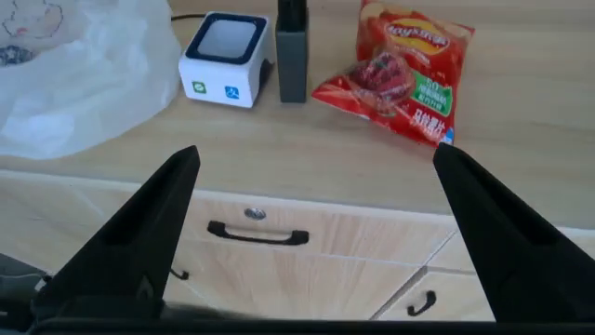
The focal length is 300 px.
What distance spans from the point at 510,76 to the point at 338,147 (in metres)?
0.309

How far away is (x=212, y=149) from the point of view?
1.223ft

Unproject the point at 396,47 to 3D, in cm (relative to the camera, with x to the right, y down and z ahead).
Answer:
(12.6, -14.8, 38.3)

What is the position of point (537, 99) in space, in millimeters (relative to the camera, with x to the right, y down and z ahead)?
(349, -95, 438)

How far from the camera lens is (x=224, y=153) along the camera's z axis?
37.1 cm

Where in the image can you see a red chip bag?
(400,79)

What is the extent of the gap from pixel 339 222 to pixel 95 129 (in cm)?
30.9

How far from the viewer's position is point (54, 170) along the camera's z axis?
0.354 meters

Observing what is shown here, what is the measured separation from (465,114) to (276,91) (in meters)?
0.262

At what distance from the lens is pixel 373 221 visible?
374mm

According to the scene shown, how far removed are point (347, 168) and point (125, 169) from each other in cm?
26.0

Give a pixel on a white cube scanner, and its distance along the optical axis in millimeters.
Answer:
[226,60], 374 millimeters

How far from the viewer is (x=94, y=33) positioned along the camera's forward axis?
311 mm

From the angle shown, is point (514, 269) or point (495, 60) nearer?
point (514, 269)

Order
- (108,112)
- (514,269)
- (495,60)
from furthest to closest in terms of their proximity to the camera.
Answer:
(495,60) → (108,112) → (514,269)

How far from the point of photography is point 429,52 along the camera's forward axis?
0.395 metres

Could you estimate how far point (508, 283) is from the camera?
0.082 metres

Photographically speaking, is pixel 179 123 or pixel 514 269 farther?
pixel 179 123

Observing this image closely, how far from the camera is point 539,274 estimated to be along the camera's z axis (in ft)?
0.232

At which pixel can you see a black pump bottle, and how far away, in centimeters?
(292, 56), 35.3 centimeters
